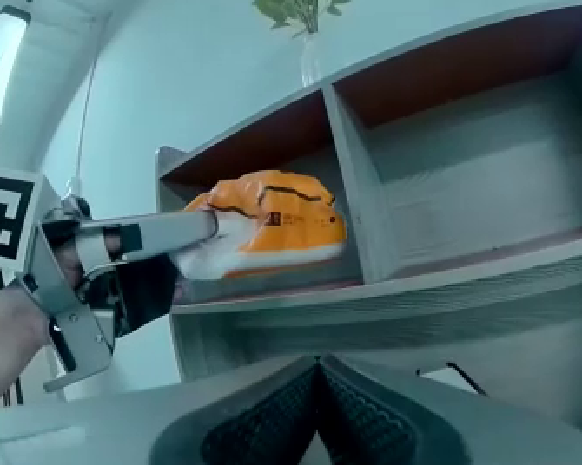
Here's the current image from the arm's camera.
Camera-to-surface at (x=471, y=129) range?
a) 14 cm b) 28 cm
b
What is the depth value of the surface at (x=544, y=172)?
a) 15 cm b) 35 cm c) 23 cm d) 53 cm
c
Give me the depth of the surface at (x=251, y=354).
a) 45 cm b) 73 cm c) 120 cm d) 27 cm
a
whether the surface at (x=268, y=23) is farther from the viewer than the surface at (x=407, y=106)
a) No b) Yes
b
Say the depth of the surface at (x=141, y=306).
a) 12 cm b) 22 cm
b
The surface at (x=429, y=162) — depth?
a) 15 cm b) 31 cm
b
